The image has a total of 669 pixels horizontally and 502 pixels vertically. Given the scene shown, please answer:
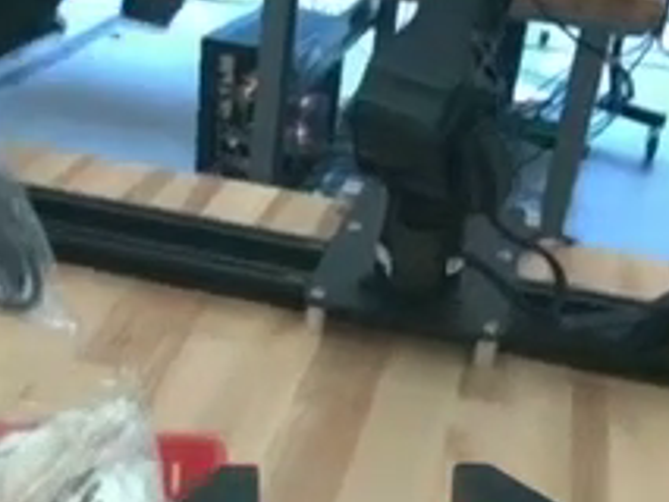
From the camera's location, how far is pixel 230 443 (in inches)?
20.76

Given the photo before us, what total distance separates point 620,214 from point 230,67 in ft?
3.89

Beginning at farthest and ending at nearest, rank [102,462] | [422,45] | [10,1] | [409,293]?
[409,293] → [422,45] → [102,462] → [10,1]

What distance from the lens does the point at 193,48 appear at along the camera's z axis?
3.93 m

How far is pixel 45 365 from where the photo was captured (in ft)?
1.89

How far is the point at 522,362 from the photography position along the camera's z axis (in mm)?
637

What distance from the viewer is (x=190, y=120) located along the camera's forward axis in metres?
3.23

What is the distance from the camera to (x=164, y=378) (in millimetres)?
577

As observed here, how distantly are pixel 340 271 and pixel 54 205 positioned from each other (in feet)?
0.73

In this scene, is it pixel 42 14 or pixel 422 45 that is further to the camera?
pixel 422 45

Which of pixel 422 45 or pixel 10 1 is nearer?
pixel 10 1

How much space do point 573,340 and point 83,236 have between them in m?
0.33

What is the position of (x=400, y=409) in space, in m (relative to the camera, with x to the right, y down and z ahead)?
(0.036, 0.091, 0.575)

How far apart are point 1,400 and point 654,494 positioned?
0.35 metres

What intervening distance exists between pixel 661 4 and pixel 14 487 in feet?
5.29

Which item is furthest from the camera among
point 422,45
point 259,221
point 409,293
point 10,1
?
point 259,221

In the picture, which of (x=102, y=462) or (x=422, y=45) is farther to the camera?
(x=422, y=45)

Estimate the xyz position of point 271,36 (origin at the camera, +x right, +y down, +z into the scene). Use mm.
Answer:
(-123, -403, 1962)

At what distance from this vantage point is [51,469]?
0.38 metres

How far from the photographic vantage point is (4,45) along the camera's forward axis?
35.7 centimetres

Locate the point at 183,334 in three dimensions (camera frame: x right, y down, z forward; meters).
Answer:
(-0.094, 0.052, 0.622)

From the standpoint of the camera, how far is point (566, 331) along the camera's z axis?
0.63 meters

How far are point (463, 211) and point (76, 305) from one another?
248 mm
